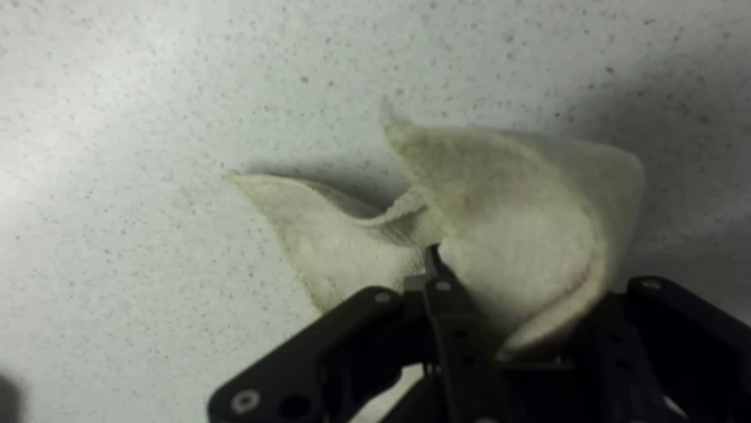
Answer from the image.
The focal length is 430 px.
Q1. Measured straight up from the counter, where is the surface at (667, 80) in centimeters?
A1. Roughly 0.0 cm.

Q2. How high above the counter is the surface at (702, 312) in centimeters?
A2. Roughly 5.2 cm.

